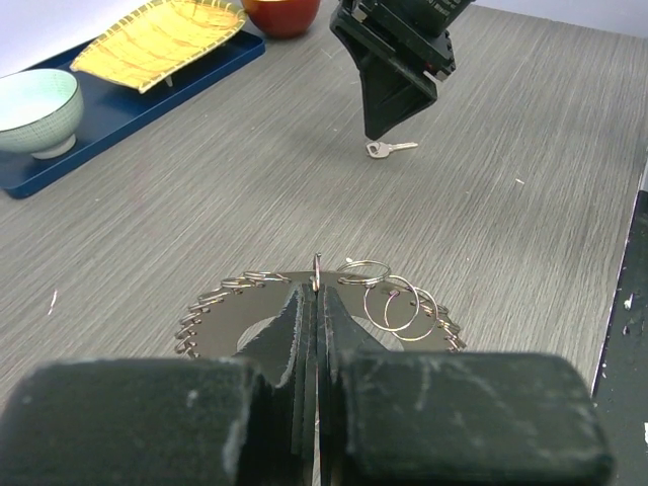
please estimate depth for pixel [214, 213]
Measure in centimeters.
Roughly 36.5 centimeters from the viewpoint.
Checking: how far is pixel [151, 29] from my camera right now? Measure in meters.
The camera is 0.550 meters from pixel [151, 29].
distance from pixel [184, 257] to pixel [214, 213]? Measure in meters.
Best guess: 0.052 meters.
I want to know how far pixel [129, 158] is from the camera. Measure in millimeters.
That's 418 millimeters.
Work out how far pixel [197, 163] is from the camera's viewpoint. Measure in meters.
Pixel [197, 163] sits about 0.407 meters away.
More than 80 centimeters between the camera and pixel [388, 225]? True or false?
False
